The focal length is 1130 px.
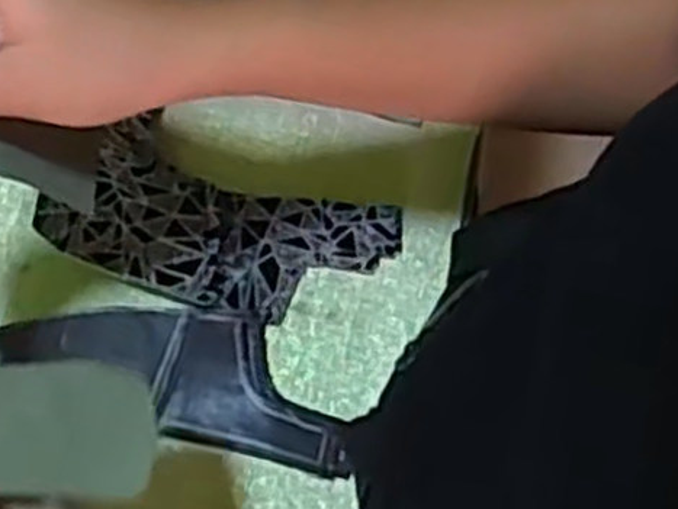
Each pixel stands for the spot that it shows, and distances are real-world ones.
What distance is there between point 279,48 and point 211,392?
0.232m

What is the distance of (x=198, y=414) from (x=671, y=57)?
0.983 feet

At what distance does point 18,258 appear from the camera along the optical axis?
61.8 cm

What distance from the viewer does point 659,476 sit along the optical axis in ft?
1.123

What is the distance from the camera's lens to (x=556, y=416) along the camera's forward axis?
1.159 ft

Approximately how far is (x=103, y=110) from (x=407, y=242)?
254 millimetres

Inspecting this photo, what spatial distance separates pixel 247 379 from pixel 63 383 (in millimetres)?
178

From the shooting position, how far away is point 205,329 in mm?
581

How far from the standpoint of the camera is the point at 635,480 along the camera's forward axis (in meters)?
0.344

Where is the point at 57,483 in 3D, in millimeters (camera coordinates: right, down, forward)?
(-95, 77, 392)

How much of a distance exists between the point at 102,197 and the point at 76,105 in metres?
0.211

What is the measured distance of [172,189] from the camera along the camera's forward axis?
59.7 cm

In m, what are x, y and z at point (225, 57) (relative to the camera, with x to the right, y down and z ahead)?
(-0.040, -0.070, 0.392)

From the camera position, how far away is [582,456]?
1.143 ft

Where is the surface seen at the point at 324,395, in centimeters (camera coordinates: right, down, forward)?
(-0.8, 7.2, 59.4)

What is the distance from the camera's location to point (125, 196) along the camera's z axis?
59.6cm

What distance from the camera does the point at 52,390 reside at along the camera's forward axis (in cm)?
40.7
